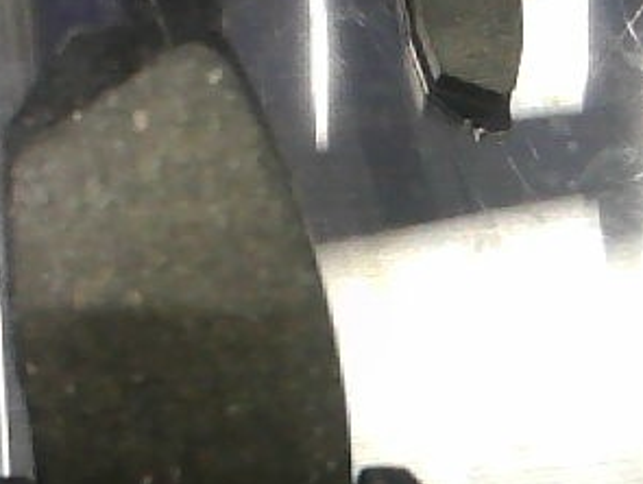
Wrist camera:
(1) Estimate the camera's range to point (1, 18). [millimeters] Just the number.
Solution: 336
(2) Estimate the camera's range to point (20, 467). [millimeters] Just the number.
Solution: 268
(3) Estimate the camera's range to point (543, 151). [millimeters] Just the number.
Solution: 352
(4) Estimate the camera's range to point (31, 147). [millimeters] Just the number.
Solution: 108
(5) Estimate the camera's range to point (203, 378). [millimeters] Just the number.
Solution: 110
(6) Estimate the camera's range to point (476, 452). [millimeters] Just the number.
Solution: 311
